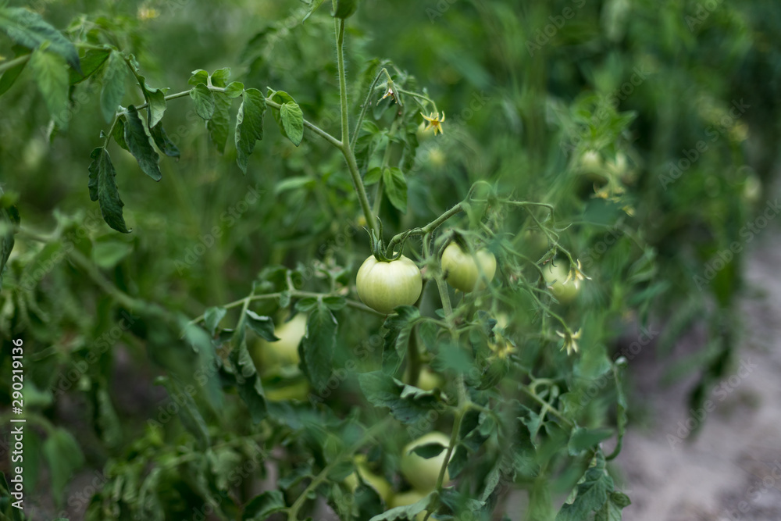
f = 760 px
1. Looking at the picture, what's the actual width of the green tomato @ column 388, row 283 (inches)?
1.9 in wide.
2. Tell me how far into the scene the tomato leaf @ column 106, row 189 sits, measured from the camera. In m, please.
Somewhere near 0.542 m.
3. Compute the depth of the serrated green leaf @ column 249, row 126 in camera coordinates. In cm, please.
About 54.0 cm.
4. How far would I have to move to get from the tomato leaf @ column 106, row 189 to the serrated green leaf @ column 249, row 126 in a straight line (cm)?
Best guess: 11.2 cm.
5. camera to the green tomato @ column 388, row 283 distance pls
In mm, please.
The camera is 542 mm from the green tomato @ column 388, row 283.
